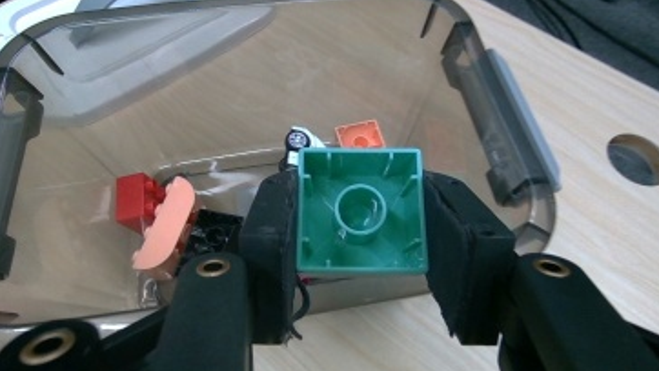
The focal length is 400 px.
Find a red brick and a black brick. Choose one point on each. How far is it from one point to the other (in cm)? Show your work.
Red brick: pixel (139, 199), depth ≈ 25.6 cm
Black brick: pixel (208, 230), depth ≈ 25.5 cm
Gap in the image plane ≈ 5.0 cm
Depth gap = 25.6 - 25.5 = 0.1 cm
Straight-line distance = √(gap in the image plane² + depth gap²) = √(5.0² + 0.1²) = 5.0 cm
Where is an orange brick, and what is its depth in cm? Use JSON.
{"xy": [359, 131], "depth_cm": 29.4}
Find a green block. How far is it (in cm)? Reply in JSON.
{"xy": [359, 210], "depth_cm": 11.2}
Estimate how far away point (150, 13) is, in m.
0.202
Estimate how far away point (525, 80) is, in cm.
36.1
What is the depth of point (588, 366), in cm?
4.8
